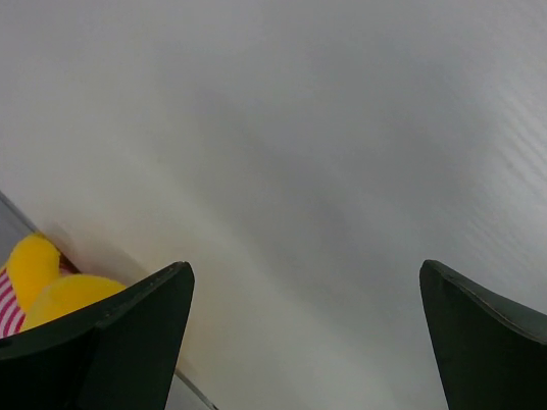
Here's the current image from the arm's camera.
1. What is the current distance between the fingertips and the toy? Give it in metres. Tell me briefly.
0.233 metres from the fingertips.
